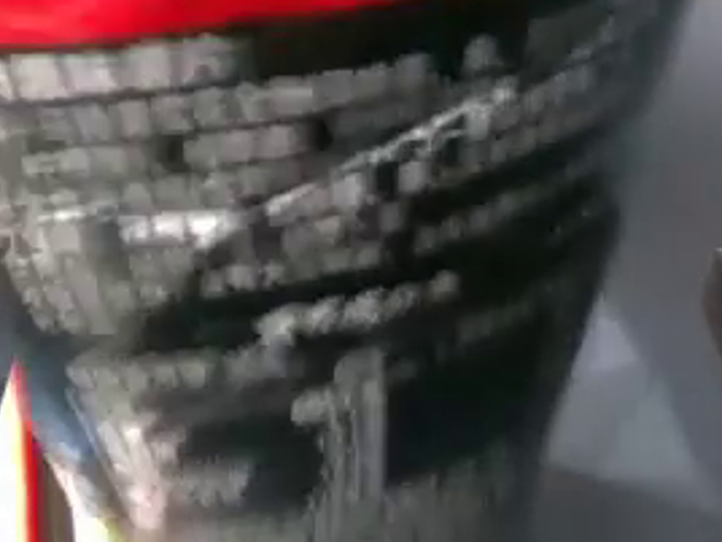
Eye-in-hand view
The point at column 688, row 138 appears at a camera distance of 27.0 cm.
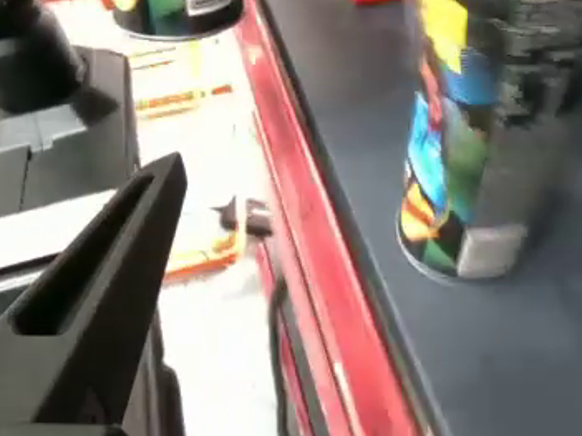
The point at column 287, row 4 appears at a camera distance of 42.8 cm.
